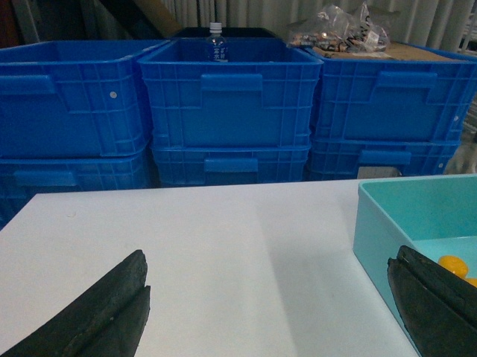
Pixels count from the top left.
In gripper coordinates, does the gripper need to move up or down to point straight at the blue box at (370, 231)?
Shift down.
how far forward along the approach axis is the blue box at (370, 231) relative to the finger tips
Something like 20 cm.
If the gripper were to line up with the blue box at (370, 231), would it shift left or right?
Right!
